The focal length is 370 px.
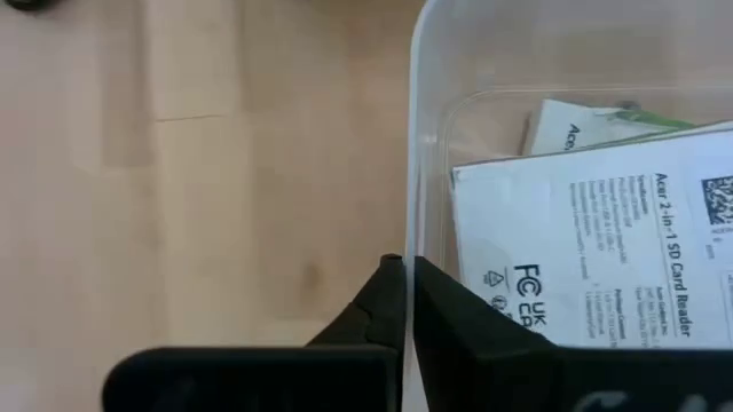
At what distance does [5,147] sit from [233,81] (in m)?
0.112

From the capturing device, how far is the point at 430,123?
0.148 meters

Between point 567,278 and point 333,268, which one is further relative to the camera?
point 333,268

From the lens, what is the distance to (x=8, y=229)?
0.171 meters

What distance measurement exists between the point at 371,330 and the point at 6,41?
0.225 metres

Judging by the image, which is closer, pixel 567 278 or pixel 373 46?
pixel 567 278

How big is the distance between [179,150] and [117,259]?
2.27 inches

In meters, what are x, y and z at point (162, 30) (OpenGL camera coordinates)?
(-0.095, 0.082, -0.169)

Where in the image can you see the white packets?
(596, 252)

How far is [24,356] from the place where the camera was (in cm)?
17.1

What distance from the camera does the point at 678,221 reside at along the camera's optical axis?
0.377ft

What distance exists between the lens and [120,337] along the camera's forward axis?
0.168m

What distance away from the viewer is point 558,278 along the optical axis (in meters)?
0.118

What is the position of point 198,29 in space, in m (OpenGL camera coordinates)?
(-0.077, 0.082, -0.168)

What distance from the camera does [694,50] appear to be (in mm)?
137

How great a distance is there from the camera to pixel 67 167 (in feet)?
0.554

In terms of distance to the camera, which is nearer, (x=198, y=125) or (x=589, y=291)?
(x=589, y=291)

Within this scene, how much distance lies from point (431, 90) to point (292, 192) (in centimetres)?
7.3
